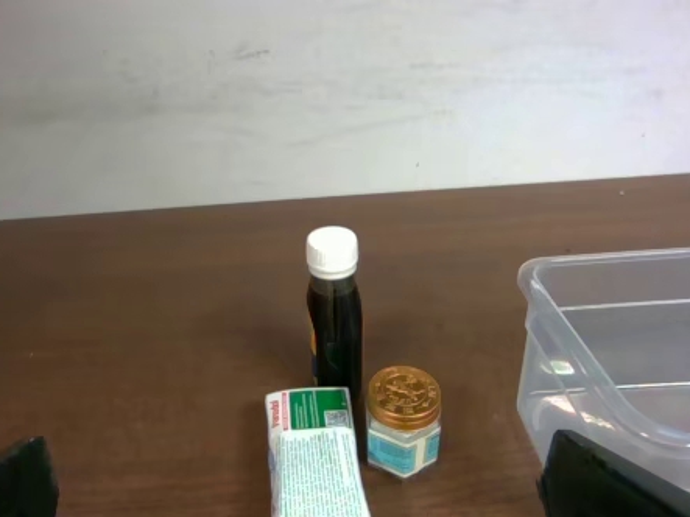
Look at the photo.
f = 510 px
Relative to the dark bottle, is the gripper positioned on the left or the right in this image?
left

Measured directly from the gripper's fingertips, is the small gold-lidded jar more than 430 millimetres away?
no

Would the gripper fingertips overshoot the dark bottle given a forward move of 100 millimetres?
no

